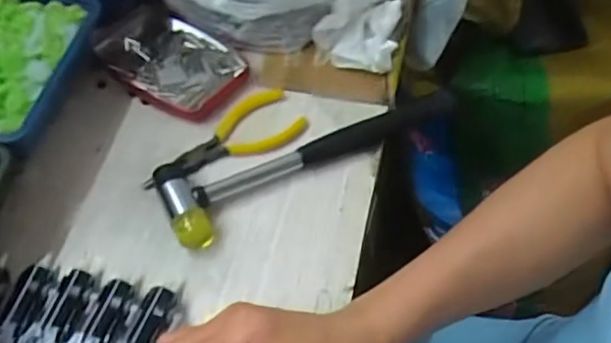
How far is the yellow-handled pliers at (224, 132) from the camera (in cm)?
44.9
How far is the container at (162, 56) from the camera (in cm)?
48.3
